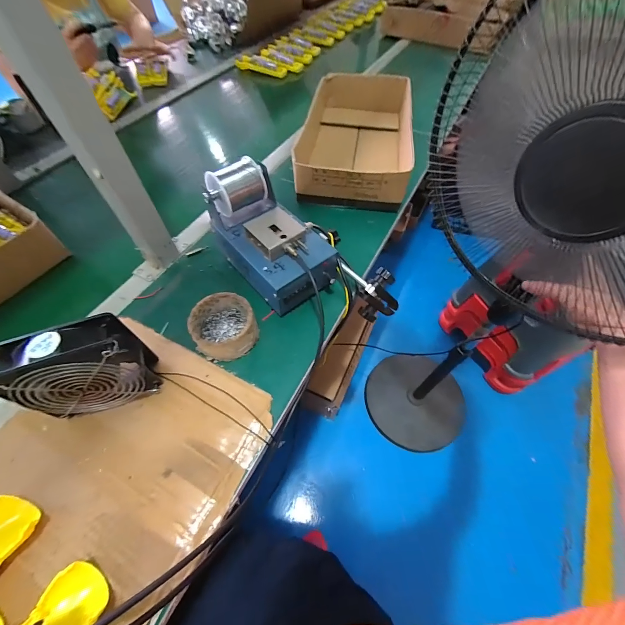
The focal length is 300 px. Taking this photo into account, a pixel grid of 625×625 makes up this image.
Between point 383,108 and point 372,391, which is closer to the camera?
point 383,108

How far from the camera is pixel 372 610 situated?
44.6cm

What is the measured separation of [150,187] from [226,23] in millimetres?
631

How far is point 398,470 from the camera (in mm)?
1025

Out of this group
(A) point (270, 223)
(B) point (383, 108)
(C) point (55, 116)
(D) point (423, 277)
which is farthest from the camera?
(D) point (423, 277)

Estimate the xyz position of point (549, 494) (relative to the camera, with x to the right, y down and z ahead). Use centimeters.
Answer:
(72.8, 55.9, 91.7)

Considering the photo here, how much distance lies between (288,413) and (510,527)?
1002mm

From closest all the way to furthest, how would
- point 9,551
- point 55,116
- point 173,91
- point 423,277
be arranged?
point 9,551 → point 55,116 → point 173,91 → point 423,277

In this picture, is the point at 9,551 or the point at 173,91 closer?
the point at 9,551

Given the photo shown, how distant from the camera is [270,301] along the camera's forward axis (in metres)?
0.458

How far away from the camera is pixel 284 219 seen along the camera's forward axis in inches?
16.95

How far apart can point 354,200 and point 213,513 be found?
1.750 feet

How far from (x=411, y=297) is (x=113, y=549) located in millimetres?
1312

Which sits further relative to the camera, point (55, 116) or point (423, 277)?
point (423, 277)

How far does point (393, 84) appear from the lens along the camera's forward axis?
0.743 meters

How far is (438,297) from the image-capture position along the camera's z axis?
4.422 ft

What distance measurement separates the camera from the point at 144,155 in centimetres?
105.7

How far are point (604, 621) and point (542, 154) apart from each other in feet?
1.251

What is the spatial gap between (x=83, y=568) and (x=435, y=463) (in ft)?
3.387

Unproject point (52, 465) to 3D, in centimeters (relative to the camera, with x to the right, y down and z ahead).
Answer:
(-28.7, 16.9, 32.9)

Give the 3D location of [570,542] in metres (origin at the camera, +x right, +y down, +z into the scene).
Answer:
(0.743, 0.660, 0.858)

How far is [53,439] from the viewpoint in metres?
0.346

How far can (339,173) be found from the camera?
0.529 m
